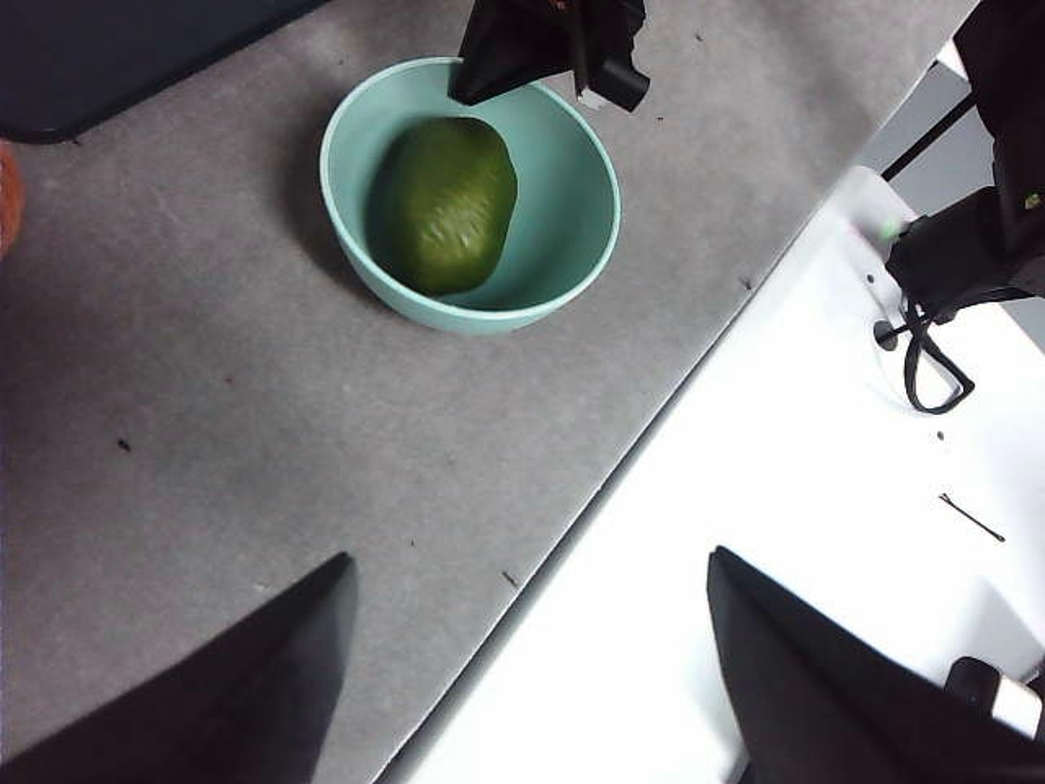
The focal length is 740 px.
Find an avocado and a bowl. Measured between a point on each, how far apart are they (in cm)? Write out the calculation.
Avocado: pixel (448, 191), depth ≈ 29.7 cm
Bowl: pixel (564, 227), depth ≈ 34.0 cm
Offset in the image plane ≈ 4.8 cm
Depth offset = 34.0 - 29.7 = 4.3 cm
Distance = sqrt(offset in the image plane^2 + depth offset^2) = sqrt(4.8^2 + 4.3^2) = 6.4 cm
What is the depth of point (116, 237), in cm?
28.6
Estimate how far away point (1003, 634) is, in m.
0.435
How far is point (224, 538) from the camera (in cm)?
27.6
